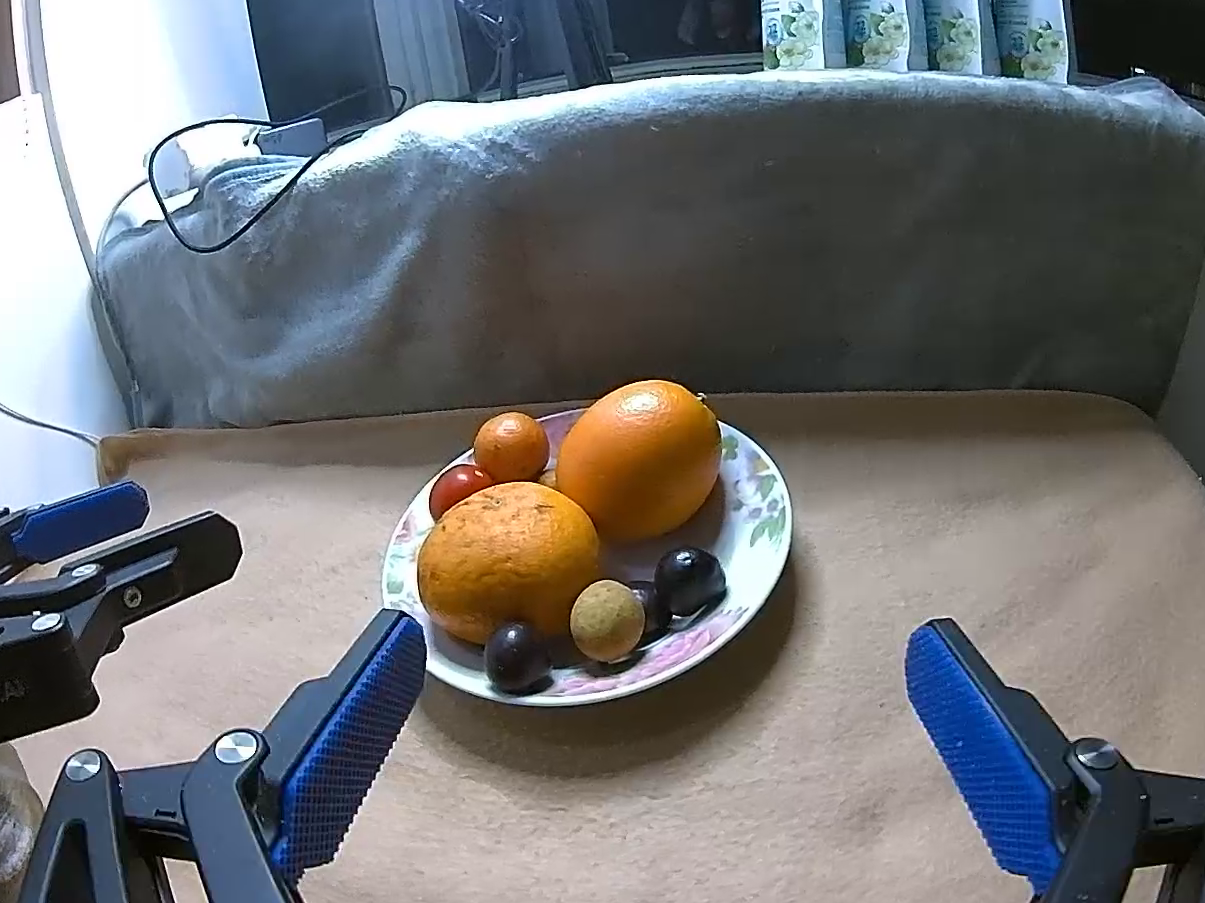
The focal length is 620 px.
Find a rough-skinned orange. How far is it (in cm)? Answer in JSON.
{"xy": [507, 559], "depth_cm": 20.8}
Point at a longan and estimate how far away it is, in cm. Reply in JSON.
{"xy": [607, 619], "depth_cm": 20.4}
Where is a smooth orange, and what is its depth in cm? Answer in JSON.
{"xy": [640, 459], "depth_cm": 24.6}
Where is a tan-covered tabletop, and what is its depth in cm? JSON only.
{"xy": [757, 869], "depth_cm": 15.8}
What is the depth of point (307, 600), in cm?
27.7
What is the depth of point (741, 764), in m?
0.189
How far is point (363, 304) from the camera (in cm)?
32.5
